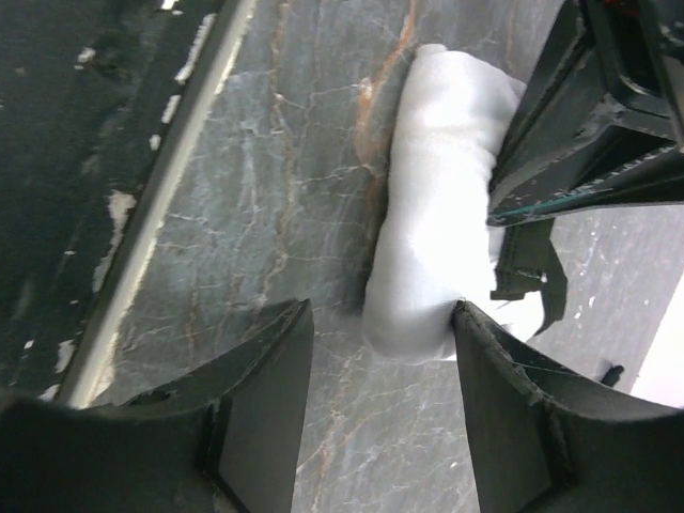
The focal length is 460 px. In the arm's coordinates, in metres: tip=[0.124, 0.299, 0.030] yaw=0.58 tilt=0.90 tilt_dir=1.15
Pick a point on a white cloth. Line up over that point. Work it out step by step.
White cloth: at (439, 246)
Where the gripper would land: (384, 309)
Offset right in the picture ≈ 0.019 m
Offset up in the picture ≈ 0.018 m
Picture right, in the arm's axes = (cos(yaw), sin(yaw)) = (cos(0.58), sin(0.58)) = (0.836, 0.548)
Picture up, in the arm's axes = (-sin(yaw), cos(yaw)) = (-0.548, 0.836)
Move = offset right · picture right + offset up · picture up = 0.019 · (0.836, 0.548) + 0.018 · (-0.548, 0.836) = (0.006, 0.025) m
New position = tip + move = (0.124, 0.299) + (0.006, 0.025) = (0.130, 0.324) m
Distance to move = √(0.006² + 0.025²) = 0.026 m
Lined up to begin with (within 0.02 m)? 0.026 ≥ 0.02, so no
